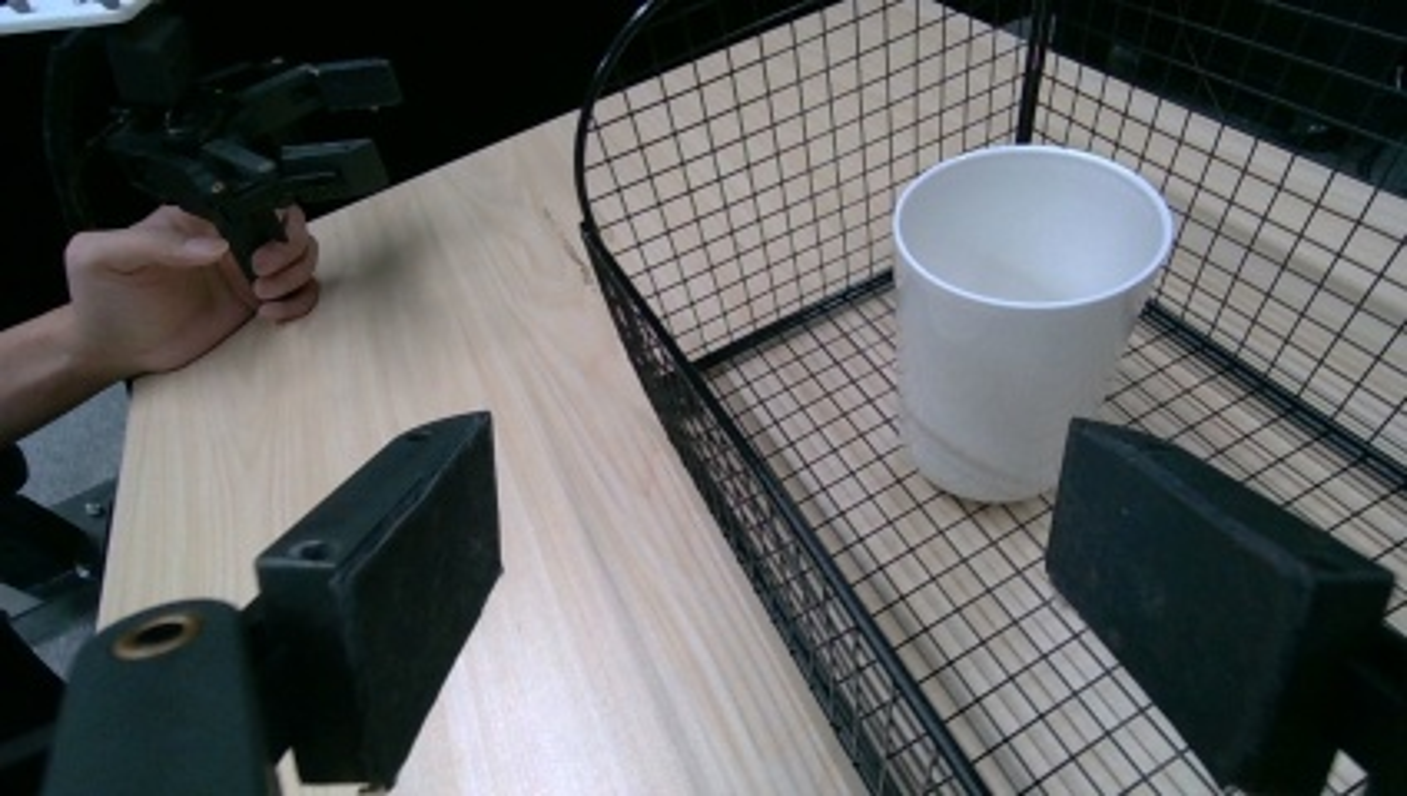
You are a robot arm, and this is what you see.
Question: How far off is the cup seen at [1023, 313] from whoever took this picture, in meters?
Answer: 0.181m

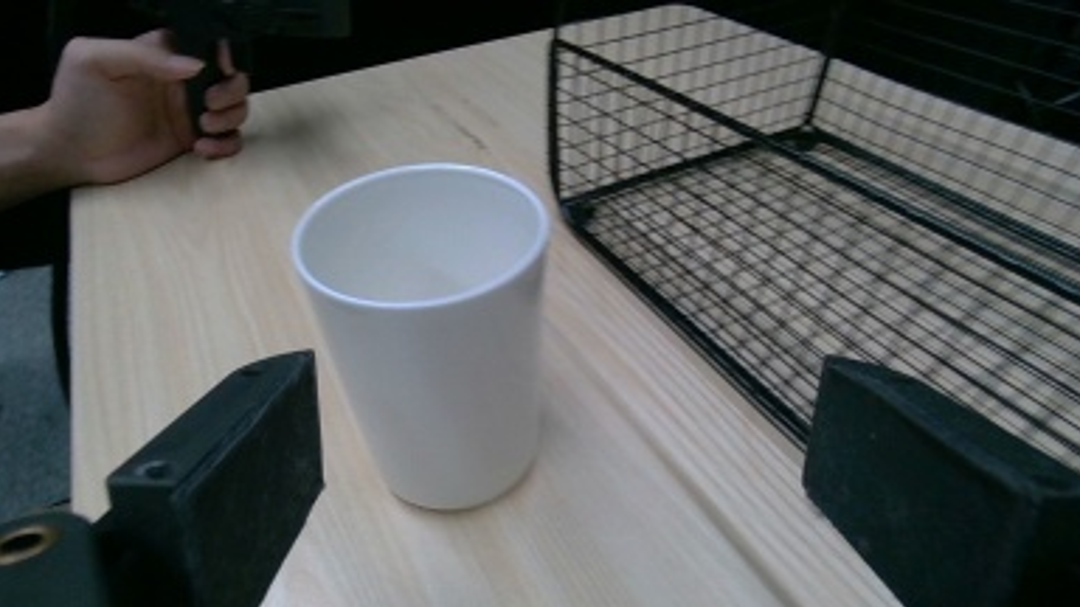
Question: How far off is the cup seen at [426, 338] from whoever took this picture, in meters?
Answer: 0.156m

